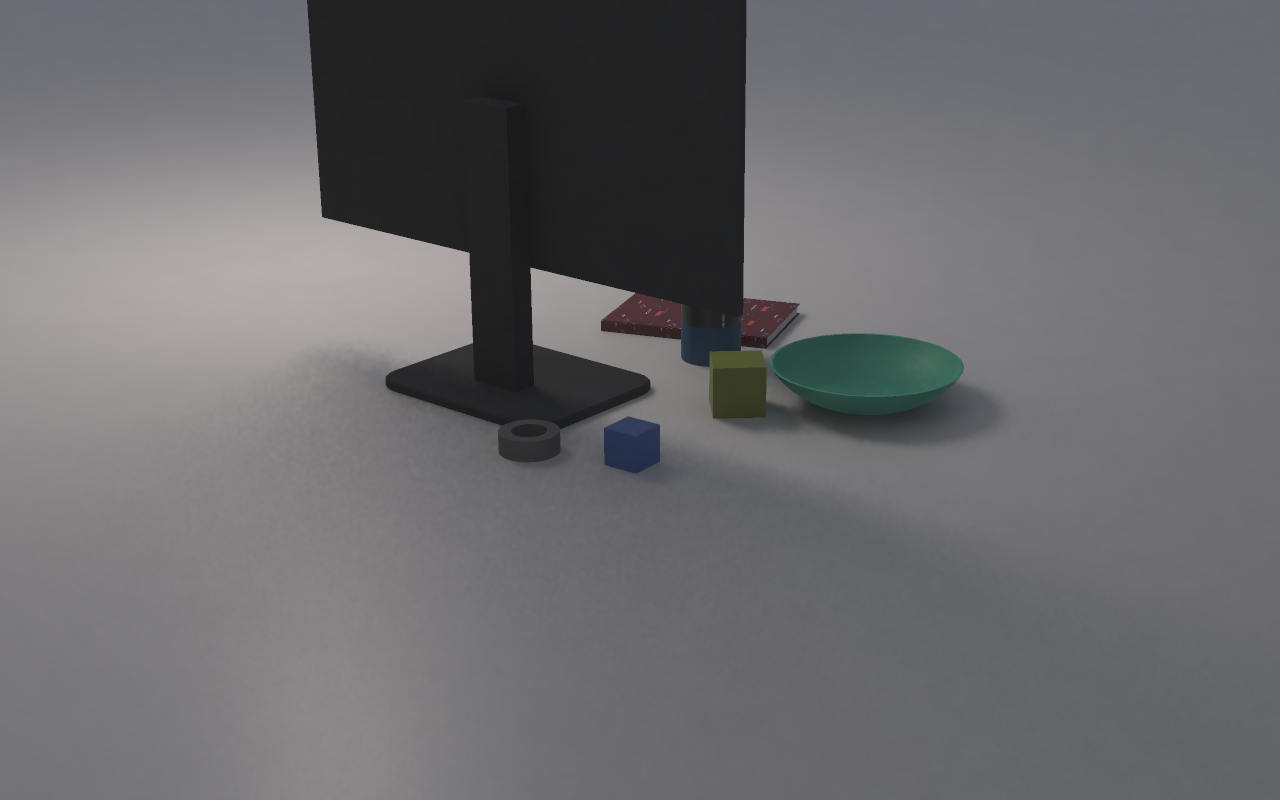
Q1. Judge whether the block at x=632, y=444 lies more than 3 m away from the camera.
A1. no

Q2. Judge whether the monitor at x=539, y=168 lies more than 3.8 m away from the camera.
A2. no

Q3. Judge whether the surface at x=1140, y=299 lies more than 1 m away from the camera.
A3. yes

